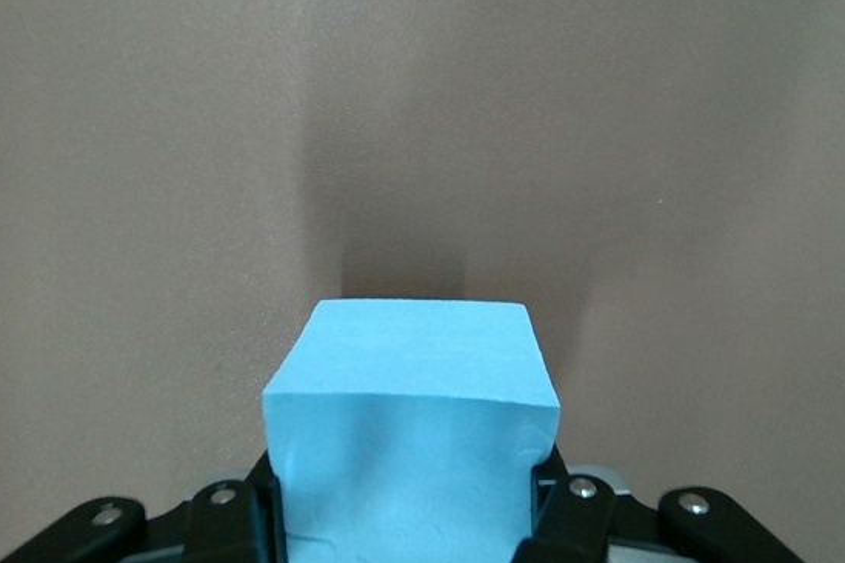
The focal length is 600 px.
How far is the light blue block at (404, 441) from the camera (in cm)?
11.8
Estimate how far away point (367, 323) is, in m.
0.148
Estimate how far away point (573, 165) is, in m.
0.184
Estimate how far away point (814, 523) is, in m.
0.214
